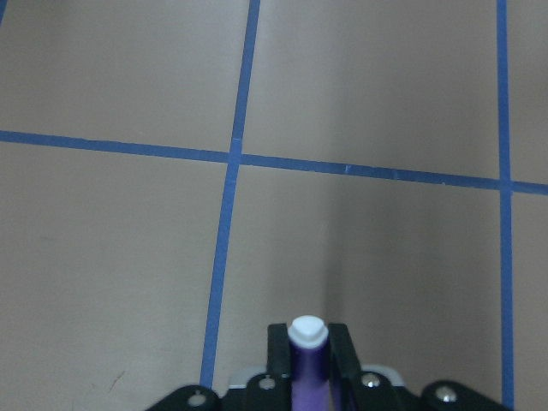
Report the depth value at the point at column 441, row 237.
That's 0.34 m.
Could you figure out which of the point at column 386, row 323 and the point at column 101, row 13 is farther away?
the point at column 101, row 13
how far away is the point at column 497, row 99 from the camera in this shot
0.37 m, roughly.
